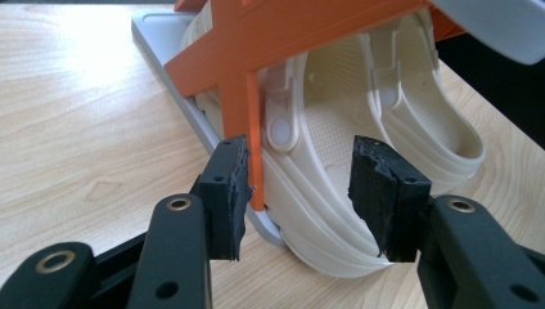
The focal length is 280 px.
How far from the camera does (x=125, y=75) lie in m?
0.229

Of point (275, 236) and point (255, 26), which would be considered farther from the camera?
point (275, 236)

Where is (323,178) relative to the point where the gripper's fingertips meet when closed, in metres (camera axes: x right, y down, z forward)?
(0.018, 0.011, 0.043)

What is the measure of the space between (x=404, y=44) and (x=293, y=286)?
235 millimetres

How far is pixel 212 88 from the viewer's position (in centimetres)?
19.7

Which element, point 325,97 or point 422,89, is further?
point 422,89

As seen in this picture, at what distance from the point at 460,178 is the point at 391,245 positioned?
193 millimetres

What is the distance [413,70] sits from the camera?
275 mm

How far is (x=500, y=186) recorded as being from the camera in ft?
1.142

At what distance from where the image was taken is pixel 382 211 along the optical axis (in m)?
0.084

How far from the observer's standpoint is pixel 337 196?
0.151 meters

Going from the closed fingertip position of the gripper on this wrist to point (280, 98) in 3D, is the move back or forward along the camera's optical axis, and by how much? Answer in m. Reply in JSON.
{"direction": "forward", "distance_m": 0.048}

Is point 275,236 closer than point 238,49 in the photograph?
No

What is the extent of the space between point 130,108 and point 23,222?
9.9 cm

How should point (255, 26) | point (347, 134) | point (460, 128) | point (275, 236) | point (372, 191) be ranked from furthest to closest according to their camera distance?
point (460, 128) > point (347, 134) > point (275, 236) > point (255, 26) > point (372, 191)

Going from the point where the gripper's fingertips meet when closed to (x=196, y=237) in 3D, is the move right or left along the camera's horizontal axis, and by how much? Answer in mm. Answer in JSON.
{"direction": "left", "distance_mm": 27}

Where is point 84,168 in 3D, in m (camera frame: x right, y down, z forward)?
(-0.119, 0.008, 0.175)

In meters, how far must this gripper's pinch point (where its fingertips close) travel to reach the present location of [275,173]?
0.060

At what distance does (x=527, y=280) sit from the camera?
0.161 feet

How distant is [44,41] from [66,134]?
0.310 ft

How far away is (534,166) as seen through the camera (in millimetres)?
415

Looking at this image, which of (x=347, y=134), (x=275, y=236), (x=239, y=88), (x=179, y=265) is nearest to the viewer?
(x=179, y=265)

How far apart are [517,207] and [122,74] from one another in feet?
1.479

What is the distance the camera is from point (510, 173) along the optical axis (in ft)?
1.234

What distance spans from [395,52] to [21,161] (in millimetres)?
267

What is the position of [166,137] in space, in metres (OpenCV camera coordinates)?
(-0.080, -0.013, 0.210)

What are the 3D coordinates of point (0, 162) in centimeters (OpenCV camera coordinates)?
(-15.6, 0.5, 15.9)
